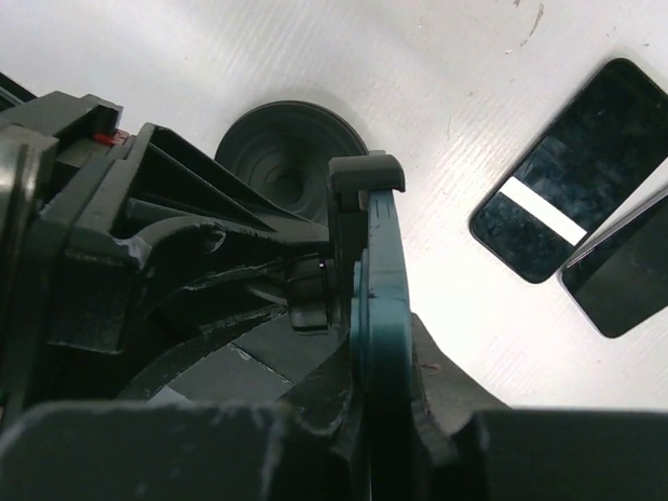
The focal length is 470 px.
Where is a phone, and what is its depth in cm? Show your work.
Location: (616, 132)
Edge pixels: (499, 257), (657, 87)
Size in the image = √((657 - 499)² + (257 - 87)²) = 232 px
Real size ≈ 14.6 cm
Distance from the camera = focal length × real size / size in the image = 470 × 14.6 / 232 = 29.6 cm
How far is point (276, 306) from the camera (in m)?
0.17
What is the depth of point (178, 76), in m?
0.31
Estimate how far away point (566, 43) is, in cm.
29.1
